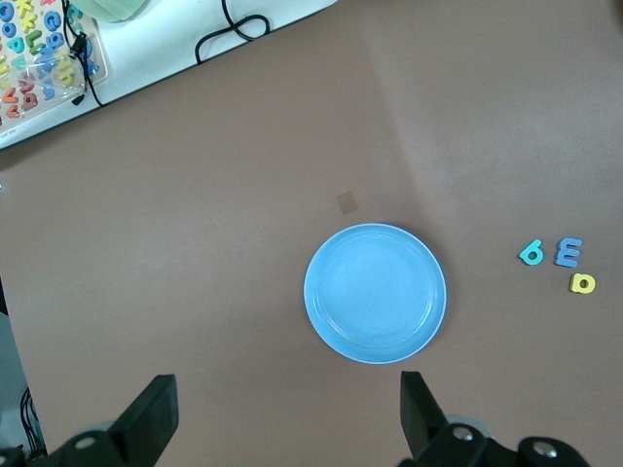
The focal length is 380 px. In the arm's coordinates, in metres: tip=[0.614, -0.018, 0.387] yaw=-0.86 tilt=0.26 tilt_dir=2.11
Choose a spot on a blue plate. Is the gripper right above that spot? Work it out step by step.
Blue plate: pixel (375, 284)
Spot straight below the gripper: (376, 268)
Error right in the picture ~ -0.003 m
Error up in the picture ~ -0.023 m
Picture right, in the arm's axes = (cos(yaw), sin(yaw)) = (cos(-0.86), sin(-0.86)) = (0.652, -0.758)
Picture up, in the arm's axes = (-sin(yaw), cos(yaw)) = (0.758, 0.652)
Move = error right * picture right + error up * picture up = -0.003 * (0.652, -0.758) + (-0.023) * (0.758, 0.652) = (-0.019, -0.013) m
New position = tip + move = (0.614, -0.018) + (-0.019, -0.013) = (0.595, -0.031) m
Length of the move = sqrt((-0.019)**2 + (-0.013)**2) = 0.023 m
Lined up (within 0.02 m)? 0.023 >= 0.02, so no
